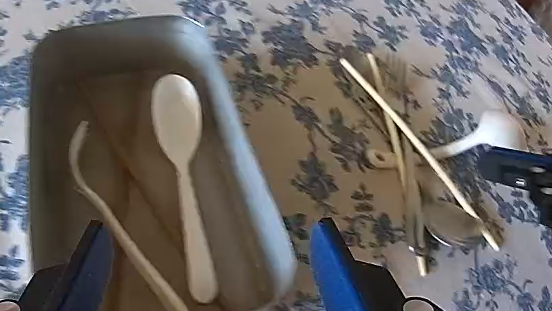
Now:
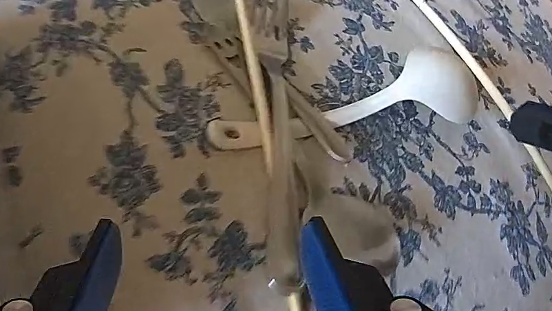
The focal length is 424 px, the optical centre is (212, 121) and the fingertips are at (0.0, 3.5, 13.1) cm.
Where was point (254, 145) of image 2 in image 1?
[392, 167]
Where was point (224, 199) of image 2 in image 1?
[375, 199]
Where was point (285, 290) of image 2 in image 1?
[417, 255]
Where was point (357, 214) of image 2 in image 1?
[454, 213]
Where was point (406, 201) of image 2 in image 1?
[481, 209]
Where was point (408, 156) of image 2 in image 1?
[481, 181]
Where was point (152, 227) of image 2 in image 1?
[334, 213]
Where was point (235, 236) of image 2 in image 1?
[384, 222]
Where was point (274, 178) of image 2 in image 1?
[406, 188]
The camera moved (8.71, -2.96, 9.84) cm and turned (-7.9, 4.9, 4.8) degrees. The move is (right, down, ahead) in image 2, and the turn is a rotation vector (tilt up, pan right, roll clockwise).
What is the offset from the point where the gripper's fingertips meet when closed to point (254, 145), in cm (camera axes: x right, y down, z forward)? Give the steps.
In image 1: (392, 167)
Lens distortion: too large to triangulate
Depth by eye ≈ 20.7 cm
Right of the camera = (x − centre x) × depth / focal length = (254 − 212) × 20.7 / 424 = 2.1 cm
Down from the camera = (y − centre y) × depth / focal length = (145 − 121) × 20.7 / 424 = 1.2 cm
From the fingertips = (right, down, depth) − fingertips = (2.1, 1.2, 20.7) − (0.0, 3.5, 13.1) = (2.1, -2.3, 7.6) cm
Between the fingers? no
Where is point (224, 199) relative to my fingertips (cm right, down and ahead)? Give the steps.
In image 1: (375, 199)
Lens distortion: too large to triangulate
Depth by eye ≈ 19.2 cm
Right of the camera = (x − centre x) × depth / focal length = (224 − 212) × 19.2 / 424 = 0.5 cm
Down from the camera = (y − centre y) × depth / focal length = (199 − 121) × 19.2 / 424 = 3.5 cm
From the fingertips = (right, down, depth) − fingertips = (0.5, 3.5, 19.2) − (0.0, 3.5, 13.1) = (0.5, 0.0, 6.1) cm
Between the fingers? no
